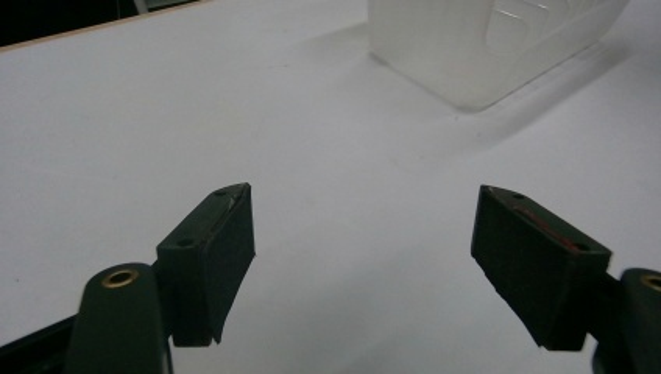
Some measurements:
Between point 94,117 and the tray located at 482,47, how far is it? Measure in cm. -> 35cm.
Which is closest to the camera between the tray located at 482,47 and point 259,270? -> Point 259,270.
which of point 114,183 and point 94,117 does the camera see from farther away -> Point 94,117.
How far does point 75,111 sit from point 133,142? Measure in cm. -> 7cm.
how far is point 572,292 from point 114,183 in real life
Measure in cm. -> 28cm.
